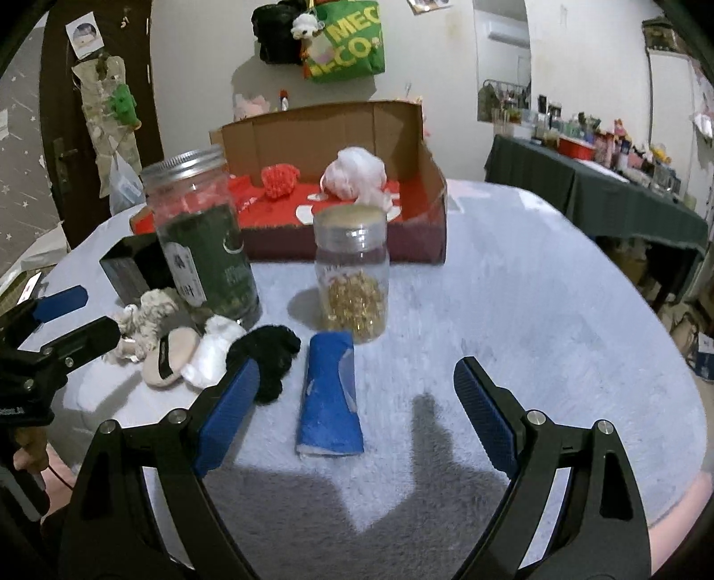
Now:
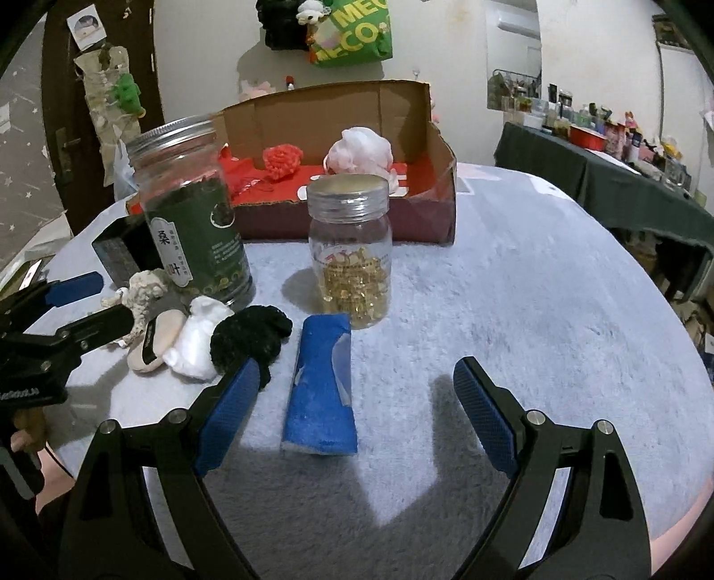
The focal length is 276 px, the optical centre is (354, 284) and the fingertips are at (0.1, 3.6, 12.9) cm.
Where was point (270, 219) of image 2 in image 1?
[273, 241]
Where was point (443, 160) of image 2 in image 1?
[435, 186]
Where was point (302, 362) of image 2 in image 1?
[312, 375]
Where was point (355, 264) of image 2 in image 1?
[356, 285]
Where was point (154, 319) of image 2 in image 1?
[166, 335]
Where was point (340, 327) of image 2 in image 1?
[344, 343]
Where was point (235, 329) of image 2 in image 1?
[251, 347]
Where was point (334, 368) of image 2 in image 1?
[341, 380]
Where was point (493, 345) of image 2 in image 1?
[481, 356]
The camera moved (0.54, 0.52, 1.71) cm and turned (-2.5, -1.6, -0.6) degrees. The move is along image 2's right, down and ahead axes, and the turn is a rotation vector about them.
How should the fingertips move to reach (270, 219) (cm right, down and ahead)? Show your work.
In image 1: (273, 241)
Lens distortion: too large to triangulate
Depth ≈ 21.7 cm
Right of the camera ≈ -7.0 cm
Down from the camera ≈ -5.4 cm
Offset = (right, down, depth) - fingertips = (-7.0, -5.4, 21.7) - (0.1, 3.6, 12.9) = (-7.1, -9.0, 8.8) cm
Would closing now pinch that exact spot? no
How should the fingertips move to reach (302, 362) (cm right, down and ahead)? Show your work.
In image 1: (312, 375)
Lens distortion: small
Without the rotation = (312, 375) rotated by (2.5, 1.6, 0.6) degrees = (319, 361)
Disparity in x = 319 - 302 = 17 px
Pixels from centre = 319 - 354 = -35 px
Depth = (focal length × move right - pixels from centre × move ahead) / disparity = (276 × 0.54 - (-35) × 1.71) / 17 = (149.04 - (-59.85)) / 17 = 208.89 / 17 = 12.3 cm
Right of the camera = (x - centre x) × depth / focal length = (302 - 354) × 12.3 / 276 = -2.3 cm
Down from the camera = (y - centre y) × depth / focal length = (362 - 284) × 12.3 / 276 = 3.5 cm
Offset = (right, down, depth) - fingertips = (-2.3, 3.5, 12.3) - (0.1, 3.6, 12.9) = (-2.4, -0.1, -0.6) cm
Would closing now pinch that exact spot? maybe
